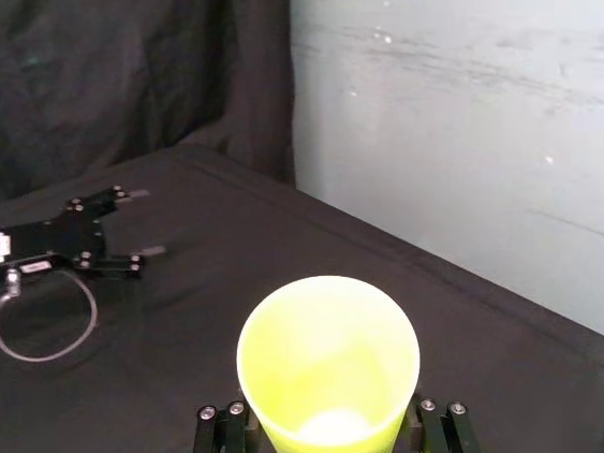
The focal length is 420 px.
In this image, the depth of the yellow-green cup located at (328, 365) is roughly 17.8 cm.
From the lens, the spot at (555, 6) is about 55.6 cm away.
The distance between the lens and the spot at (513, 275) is 75.7 cm.
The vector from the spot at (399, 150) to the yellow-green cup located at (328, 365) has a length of 72.5 cm.
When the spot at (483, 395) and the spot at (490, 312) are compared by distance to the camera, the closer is the spot at (483, 395).
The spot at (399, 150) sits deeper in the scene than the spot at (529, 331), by 43.3 cm.
